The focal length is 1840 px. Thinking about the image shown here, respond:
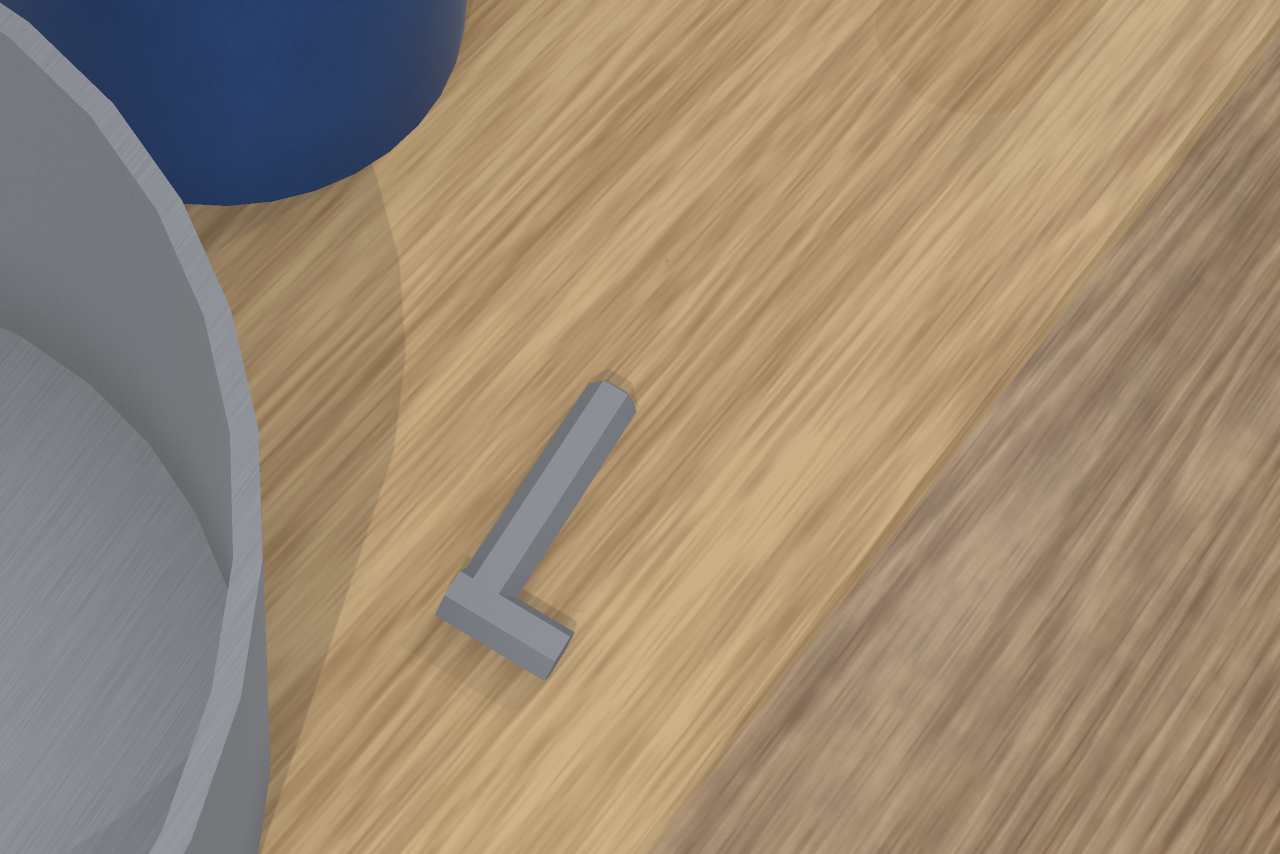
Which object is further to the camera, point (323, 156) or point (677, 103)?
point (677, 103)

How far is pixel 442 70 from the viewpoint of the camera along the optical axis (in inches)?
12.69

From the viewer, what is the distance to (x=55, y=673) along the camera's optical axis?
27.4 cm

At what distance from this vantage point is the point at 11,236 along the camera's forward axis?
26.2 centimetres

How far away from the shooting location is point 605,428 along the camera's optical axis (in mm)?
299

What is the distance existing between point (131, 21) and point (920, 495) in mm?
148

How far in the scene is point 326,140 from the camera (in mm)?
306

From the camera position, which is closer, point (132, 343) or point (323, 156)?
point (132, 343)

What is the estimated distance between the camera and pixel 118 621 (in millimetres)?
279

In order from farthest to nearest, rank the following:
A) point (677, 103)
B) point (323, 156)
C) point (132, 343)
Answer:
point (677, 103), point (323, 156), point (132, 343)

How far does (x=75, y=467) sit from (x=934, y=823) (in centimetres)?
101.9

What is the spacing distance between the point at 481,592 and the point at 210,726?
0.337 ft

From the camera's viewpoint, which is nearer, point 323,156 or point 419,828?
point 419,828

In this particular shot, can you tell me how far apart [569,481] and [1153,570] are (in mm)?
1109

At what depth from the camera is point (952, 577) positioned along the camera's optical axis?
1.305m

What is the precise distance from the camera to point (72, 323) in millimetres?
276

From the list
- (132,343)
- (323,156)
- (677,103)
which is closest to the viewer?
(132,343)

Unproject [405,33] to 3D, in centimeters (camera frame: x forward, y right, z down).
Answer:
(29.5, -3.8, -6.3)

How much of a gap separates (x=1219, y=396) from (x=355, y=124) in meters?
1.196

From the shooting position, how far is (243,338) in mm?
305

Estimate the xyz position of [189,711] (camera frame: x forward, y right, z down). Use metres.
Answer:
(0.275, -0.067, 0.042)

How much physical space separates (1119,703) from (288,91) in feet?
3.603

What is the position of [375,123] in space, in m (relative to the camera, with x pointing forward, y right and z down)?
(0.311, -0.045, -0.051)
